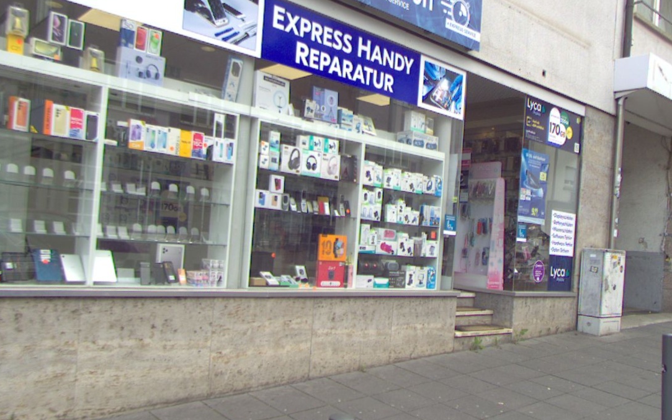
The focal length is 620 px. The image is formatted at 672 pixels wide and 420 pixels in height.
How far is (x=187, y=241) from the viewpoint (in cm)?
464

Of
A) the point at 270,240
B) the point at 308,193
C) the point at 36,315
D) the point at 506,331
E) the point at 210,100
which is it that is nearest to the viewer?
the point at 36,315

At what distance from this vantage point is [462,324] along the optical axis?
6.71m

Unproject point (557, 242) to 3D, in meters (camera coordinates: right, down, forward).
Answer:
(2.81, 0.40, 7.79)

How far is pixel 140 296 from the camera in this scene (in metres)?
4.21

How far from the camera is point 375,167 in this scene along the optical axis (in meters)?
5.77

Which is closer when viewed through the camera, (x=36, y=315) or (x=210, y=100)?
(x=36, y=315)

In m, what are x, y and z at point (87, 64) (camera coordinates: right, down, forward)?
(-1.65, -0.93, 4.15)

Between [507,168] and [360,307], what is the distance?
503 cm

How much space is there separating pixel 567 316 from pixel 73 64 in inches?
255

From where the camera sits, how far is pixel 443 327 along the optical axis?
6302 millimetres

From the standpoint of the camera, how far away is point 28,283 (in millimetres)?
3884

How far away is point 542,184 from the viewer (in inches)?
296

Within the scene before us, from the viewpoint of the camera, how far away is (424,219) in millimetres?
6220

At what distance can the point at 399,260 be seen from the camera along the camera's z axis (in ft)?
23.3

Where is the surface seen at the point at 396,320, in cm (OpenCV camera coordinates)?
(58, 102, 585)

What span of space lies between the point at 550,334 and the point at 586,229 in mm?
1573

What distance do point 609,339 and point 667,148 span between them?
4845 mm

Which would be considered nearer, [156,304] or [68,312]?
[68,312]

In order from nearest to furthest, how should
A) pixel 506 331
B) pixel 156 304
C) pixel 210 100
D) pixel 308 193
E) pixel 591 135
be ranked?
pixel 156 304 → pixel 210 100 → pixel 308 193 → pixel 506 331 → pixel 591 135

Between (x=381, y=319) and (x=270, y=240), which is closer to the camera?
(x=381, y=319)

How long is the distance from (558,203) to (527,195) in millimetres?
1305

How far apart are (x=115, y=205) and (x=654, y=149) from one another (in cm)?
919
